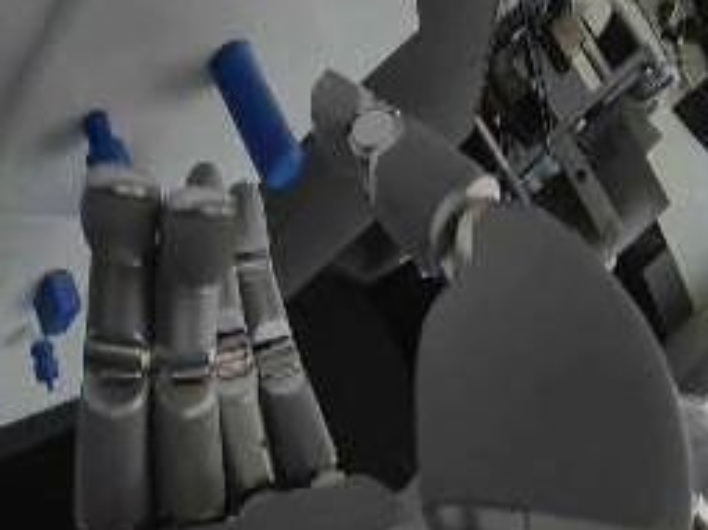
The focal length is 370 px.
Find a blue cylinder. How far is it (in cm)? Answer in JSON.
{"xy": [256, 112], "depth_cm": 11.3}
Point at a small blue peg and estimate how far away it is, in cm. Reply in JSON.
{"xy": [101, 137], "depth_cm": 9.4}
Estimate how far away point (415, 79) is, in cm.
26.2
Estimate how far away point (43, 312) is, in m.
0.134
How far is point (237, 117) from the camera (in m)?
0.114
